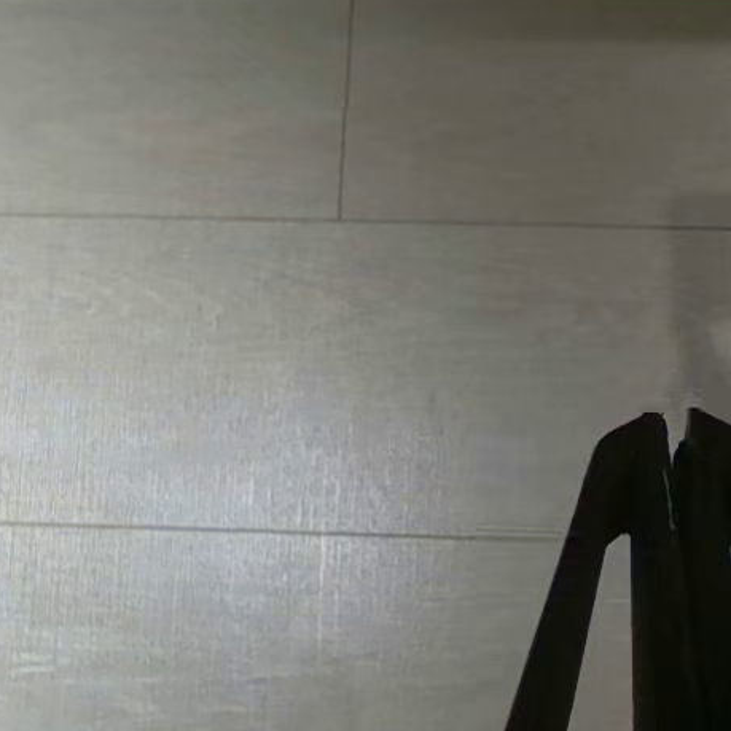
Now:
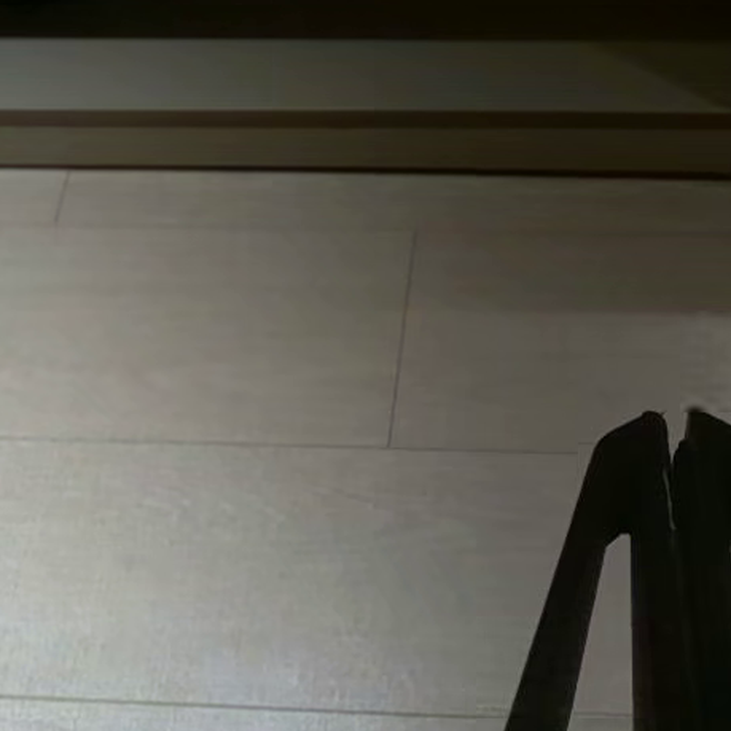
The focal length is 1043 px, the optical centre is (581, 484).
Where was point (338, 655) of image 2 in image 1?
[297, 470]
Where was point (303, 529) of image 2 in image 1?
[245, 322]
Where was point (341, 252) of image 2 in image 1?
out of view
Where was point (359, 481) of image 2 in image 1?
[306, 262]
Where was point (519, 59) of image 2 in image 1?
out of view
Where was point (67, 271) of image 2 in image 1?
out of view
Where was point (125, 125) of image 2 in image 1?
out of view
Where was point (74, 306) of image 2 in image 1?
out of view
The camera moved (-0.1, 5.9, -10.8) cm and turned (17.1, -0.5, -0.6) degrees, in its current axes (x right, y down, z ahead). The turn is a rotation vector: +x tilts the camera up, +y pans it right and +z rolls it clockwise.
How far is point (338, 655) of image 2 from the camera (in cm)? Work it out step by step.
Same point in image 1: (297, 470)
Lens distortion: small
With the camera's turn undone = (297, 470) rotated by (-17.1, 0.5, 0.6) degrees = (294, 786)
Shift in y = 786 - 655 = 131 px
Pixels from centre = 786 - 484 = 302 px
Depth = (focal length * move down - pixels from centre * move ahead) / shift = (1043 * 5.9 - 302 * (-10.8)) / 131 = (6153.7 - (-3261.6)) / 131 = 9415.3 / 131 = 71.9 cm
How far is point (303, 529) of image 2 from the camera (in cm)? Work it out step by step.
Same point in image 1: (245, 322)
Lens distortion: small
With the camera's turn undone = (245, 322) rotated by (-17.1, 0.5, 0.6) degrees = (256, 632)
Shift in y = 632 - 529 = 103 px
Pixels from centre = 632 - 484 = 148 px
Depth = (focal length * move down - pixels from centre * move ahead) / shift = (1043 * 5.9 - 148 * (-10.8)) / 103 = (6153.7 - (-1598.4)) / 103 = 7752.1 / 103 = 75.3 cm
